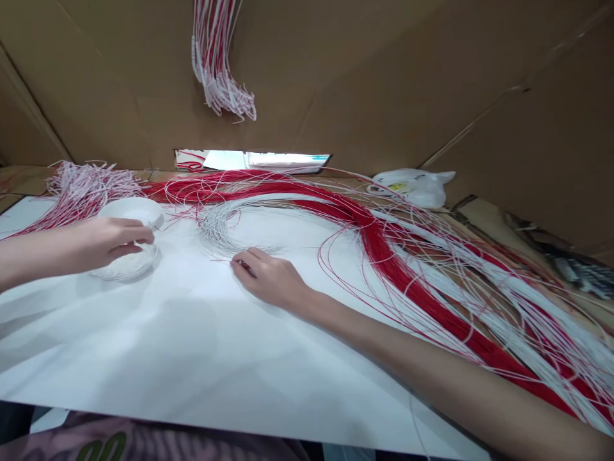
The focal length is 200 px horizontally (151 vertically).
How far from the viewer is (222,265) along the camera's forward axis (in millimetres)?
322

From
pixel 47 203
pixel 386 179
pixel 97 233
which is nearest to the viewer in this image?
pixel 97 233

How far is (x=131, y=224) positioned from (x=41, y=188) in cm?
42.8

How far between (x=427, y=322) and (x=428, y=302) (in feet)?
0.144

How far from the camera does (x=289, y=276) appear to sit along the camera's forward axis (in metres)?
0.300

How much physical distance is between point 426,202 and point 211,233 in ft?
1.638

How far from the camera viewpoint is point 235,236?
0.380m

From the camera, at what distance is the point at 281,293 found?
28.7cm

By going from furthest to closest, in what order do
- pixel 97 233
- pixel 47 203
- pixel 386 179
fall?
pixel 386 179 → pixel 47 203 → pixel 97 233

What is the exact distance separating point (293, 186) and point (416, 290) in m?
0.347

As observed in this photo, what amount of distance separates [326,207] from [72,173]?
563 millimetres

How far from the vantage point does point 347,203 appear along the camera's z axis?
0.543 meters

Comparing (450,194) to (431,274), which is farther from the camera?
(450,194)

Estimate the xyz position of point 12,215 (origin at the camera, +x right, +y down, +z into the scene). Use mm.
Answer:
(-562, -43, 193)

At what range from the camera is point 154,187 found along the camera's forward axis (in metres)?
0.387

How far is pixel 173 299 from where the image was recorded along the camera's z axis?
245mm

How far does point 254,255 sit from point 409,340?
0.198 m

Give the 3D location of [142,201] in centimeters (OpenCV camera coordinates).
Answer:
(-29.1, -7.6, 30.4)

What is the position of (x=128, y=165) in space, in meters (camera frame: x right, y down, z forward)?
(-0.452, -0.244, 0.414)

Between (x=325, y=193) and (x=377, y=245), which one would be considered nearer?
(x=377, y=245)

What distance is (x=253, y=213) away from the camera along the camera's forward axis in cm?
44.7

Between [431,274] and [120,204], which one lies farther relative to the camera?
[431,274]

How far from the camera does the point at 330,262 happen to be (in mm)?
417
